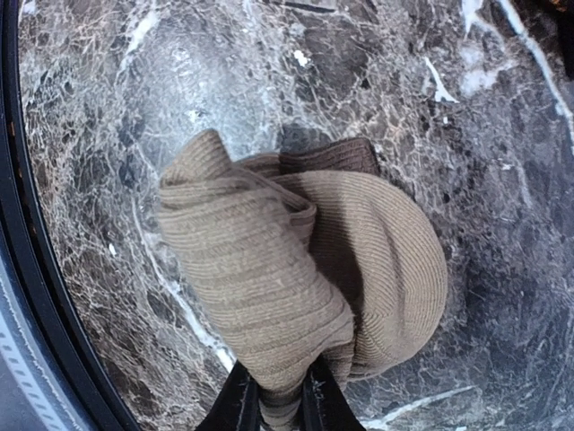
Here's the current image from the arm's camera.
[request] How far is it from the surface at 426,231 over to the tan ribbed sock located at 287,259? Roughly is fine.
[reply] A straight line from the surface at 426,231 to the tan ribbed sock located at 287,259 would be 5 cm long.
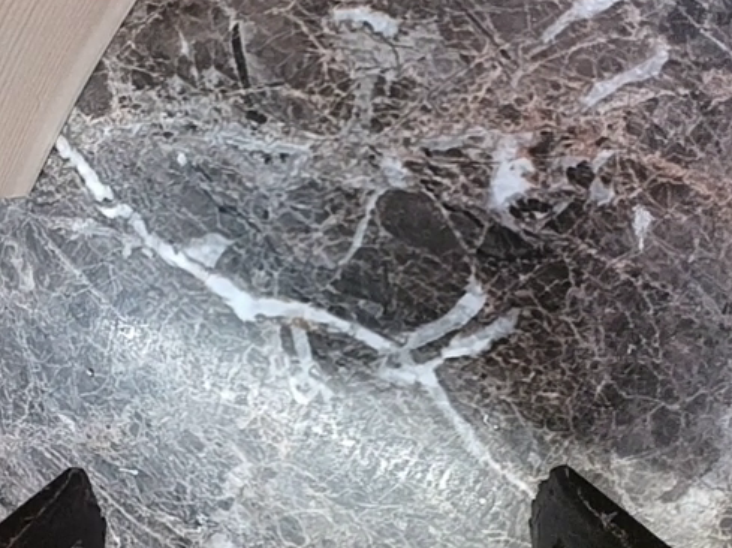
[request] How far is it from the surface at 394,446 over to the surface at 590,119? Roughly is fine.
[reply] A straight line from the surface at 394,446 to the surface at 590,119 would be 9 cm long.
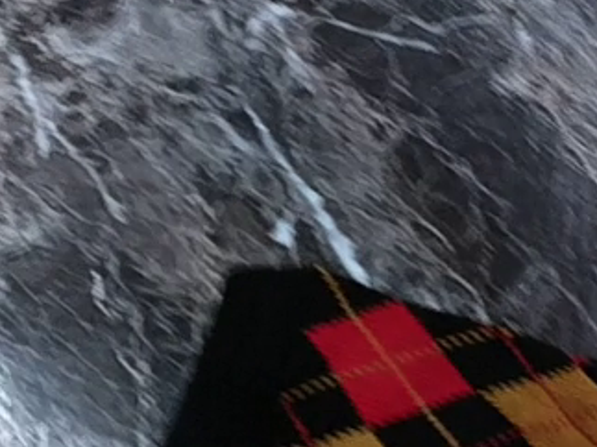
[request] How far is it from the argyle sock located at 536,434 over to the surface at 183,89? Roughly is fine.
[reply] A straight line from the argyle sock located at 536,434 to the surface at 183,89 would be 16 cm long.
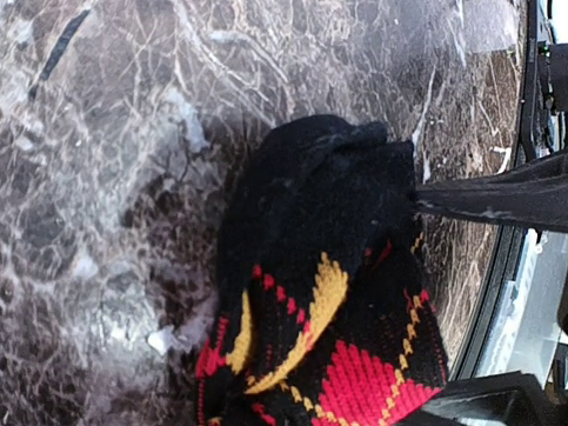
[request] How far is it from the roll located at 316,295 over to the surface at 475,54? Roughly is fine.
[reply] A straight line from the roll located at 316,295 to the surface at 475,54 would be 19 cm long.
